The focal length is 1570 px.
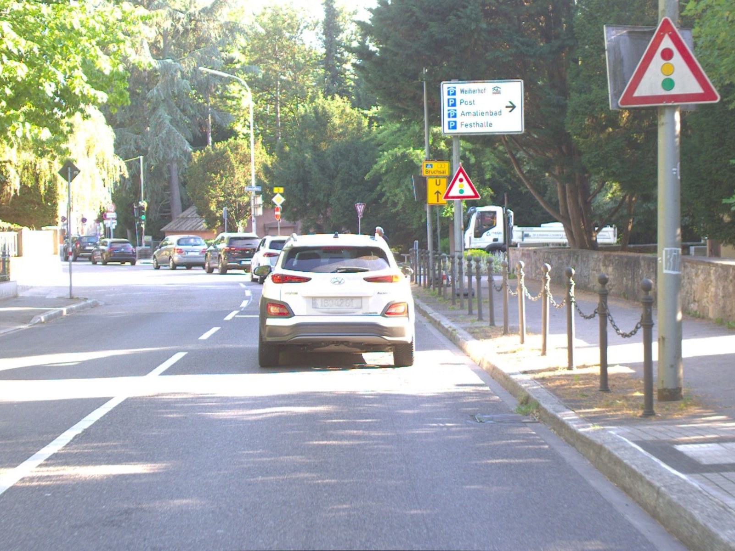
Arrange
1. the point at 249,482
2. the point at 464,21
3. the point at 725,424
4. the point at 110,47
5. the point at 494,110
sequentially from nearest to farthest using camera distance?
the point at 249,482
the point at 725,424
the point at 110,47
the point at 494,110
the point at 464,21

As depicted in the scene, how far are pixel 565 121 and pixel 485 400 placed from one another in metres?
28.7

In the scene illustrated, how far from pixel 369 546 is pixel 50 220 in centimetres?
5394

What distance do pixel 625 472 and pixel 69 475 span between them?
3.48m

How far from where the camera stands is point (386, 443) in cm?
1154

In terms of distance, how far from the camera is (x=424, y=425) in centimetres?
1256

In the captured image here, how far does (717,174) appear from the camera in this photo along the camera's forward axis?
32.9 metres

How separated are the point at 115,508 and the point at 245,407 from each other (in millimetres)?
5114

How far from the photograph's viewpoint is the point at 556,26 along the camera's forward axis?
141 feet

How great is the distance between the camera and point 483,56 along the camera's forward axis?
40994 millimetres

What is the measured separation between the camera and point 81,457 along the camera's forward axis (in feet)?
34.7

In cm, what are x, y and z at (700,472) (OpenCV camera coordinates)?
(190, 112, 904)

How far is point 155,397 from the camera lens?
47.2ft

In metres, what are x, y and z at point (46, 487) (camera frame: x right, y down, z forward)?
(-1.91, 1.25, 9.35)

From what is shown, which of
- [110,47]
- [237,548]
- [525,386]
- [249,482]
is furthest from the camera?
[110,47]

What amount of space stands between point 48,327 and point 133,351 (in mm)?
6866

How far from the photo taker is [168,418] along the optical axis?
1287 centimetres

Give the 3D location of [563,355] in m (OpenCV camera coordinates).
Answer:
(2.23, 0.90, 17.98)

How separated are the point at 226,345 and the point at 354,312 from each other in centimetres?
414

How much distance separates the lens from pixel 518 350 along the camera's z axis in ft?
63.0

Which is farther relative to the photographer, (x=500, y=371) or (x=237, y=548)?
(x=500, y=371)

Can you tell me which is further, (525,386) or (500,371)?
(500,371)

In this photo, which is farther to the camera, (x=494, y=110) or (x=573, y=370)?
(x=494, y=110)
